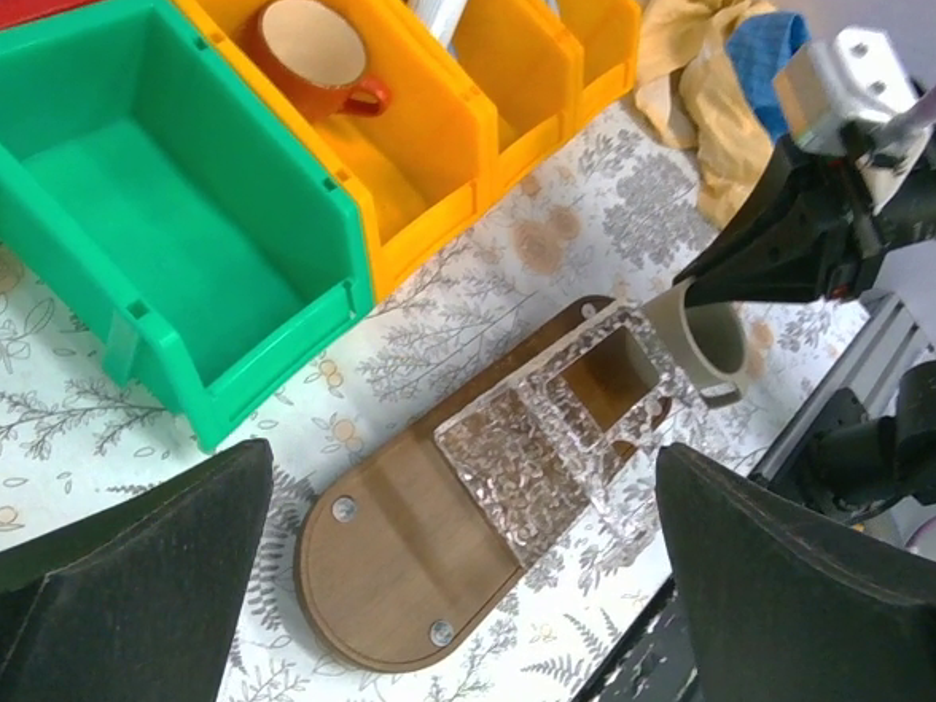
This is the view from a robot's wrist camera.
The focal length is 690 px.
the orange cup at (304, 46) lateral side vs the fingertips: left
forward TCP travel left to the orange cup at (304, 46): 30.1 centimeters
